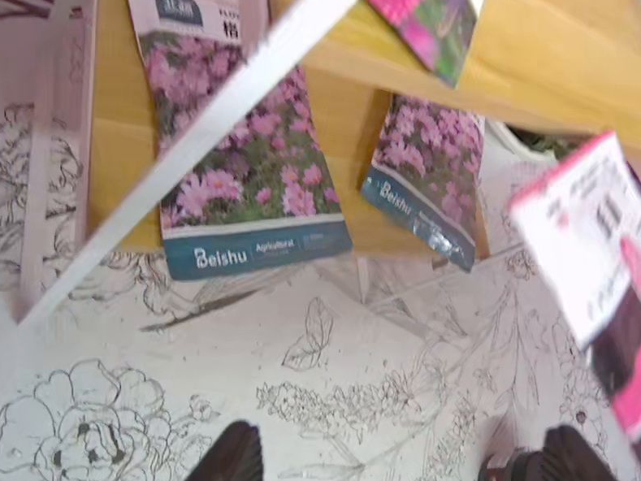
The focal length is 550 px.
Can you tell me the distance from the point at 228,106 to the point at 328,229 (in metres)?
0.181

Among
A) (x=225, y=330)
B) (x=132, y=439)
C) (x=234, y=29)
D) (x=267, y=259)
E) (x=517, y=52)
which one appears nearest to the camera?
(x=517, y=52)

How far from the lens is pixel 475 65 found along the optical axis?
0.555ft

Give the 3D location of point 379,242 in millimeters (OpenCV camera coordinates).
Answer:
(40, 0, 355)

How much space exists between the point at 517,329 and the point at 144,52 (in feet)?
1.724

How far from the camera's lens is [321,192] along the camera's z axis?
33.0 centimetres

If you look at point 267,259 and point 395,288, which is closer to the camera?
point 267,259

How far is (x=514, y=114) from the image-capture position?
0.183 meters

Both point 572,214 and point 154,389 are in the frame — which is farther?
point 154,389

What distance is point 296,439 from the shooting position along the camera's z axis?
0.472 metres

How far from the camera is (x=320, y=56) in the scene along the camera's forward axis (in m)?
0.140

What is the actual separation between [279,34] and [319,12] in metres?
0.011

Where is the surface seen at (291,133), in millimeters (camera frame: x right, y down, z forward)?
(-16, -62, 331)

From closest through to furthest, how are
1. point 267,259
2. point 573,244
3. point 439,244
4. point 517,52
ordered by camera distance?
1. point 573,244
2. point 517,52
3. point 267,259
4. point 439,244

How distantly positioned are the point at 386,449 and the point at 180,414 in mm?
186

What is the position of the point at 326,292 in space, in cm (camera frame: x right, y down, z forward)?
(0.9, 4.2, 52.5)

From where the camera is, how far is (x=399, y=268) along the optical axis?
0.582 metres

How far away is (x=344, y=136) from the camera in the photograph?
0.363 m

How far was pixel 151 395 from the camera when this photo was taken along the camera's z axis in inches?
16.74

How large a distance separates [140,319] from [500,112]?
32.7 cm

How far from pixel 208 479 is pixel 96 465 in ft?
1.132

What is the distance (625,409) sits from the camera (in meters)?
0.146

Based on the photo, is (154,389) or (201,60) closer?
(201,60)
